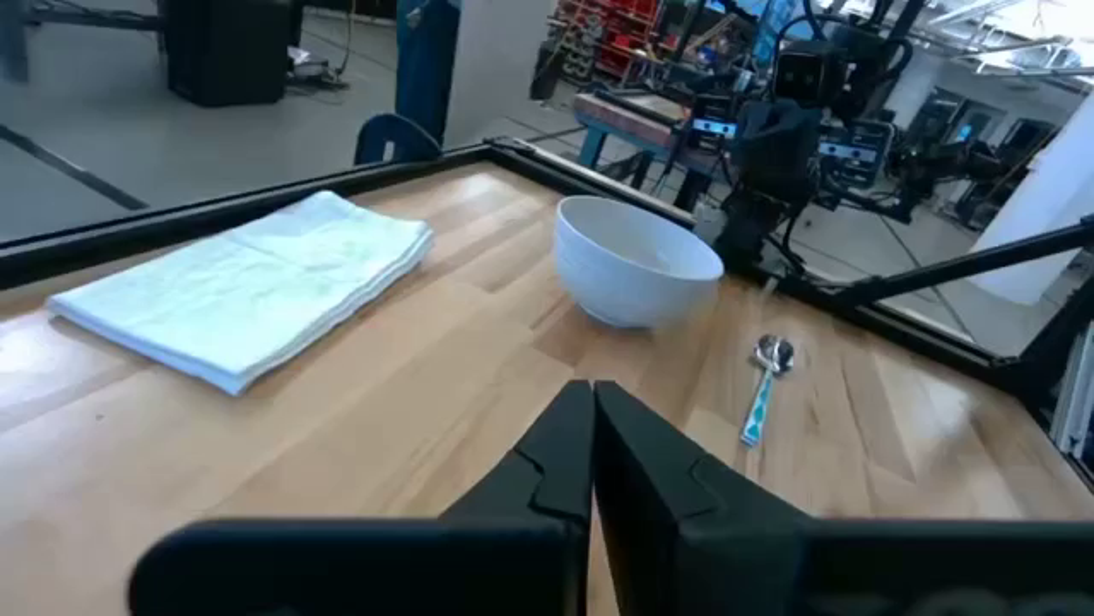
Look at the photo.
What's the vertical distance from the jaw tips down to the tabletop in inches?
6.2 inches.
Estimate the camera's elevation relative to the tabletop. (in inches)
8.7 inches.
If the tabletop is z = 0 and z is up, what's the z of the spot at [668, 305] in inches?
1.9 inches.
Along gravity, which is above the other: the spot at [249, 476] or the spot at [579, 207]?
The spot at [579, 207].
